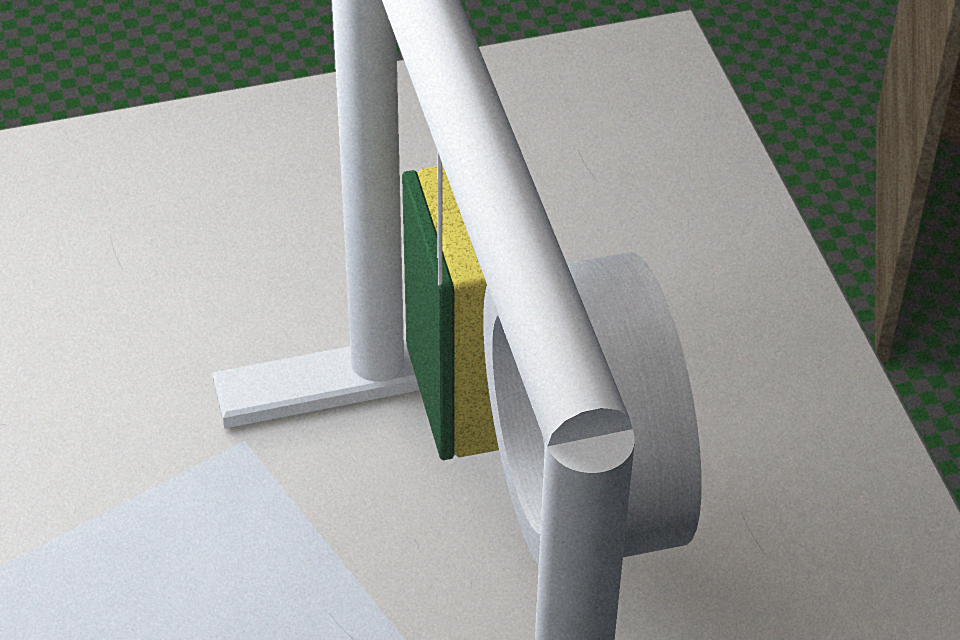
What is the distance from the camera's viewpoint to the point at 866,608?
972 mm

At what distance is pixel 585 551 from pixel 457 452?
0.864 feet

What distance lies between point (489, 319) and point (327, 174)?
0.426 m

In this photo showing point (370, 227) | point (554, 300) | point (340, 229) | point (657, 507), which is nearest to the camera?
point (554, 300)

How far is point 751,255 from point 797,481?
0.150 metres

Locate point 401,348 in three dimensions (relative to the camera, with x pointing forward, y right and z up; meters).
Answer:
(1.039, -0.038, -0.014)

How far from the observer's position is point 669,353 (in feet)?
2.256

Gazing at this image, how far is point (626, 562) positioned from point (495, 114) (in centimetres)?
34.2

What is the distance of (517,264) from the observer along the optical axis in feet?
2.157

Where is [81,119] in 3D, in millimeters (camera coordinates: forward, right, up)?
(1188, -221, 111)

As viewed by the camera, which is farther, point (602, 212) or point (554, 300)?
point (602, 212)

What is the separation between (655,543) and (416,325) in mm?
227

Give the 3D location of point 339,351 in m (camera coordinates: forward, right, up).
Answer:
(1.058, -0.069, -0.016)

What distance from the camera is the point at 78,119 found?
1188mm

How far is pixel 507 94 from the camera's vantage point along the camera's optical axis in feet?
3.954

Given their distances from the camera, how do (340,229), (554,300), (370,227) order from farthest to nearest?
(340,229), (370,227), (554,300)

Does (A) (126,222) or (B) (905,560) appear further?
(A) (126,222)

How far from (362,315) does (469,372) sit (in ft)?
0.502

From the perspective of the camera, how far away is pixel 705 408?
1.051 metres

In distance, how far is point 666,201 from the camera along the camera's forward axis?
1.149 meters

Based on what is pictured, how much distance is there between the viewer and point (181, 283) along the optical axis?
1.104 meters

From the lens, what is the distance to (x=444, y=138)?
703mm

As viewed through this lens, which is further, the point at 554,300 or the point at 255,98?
the point at 255,98
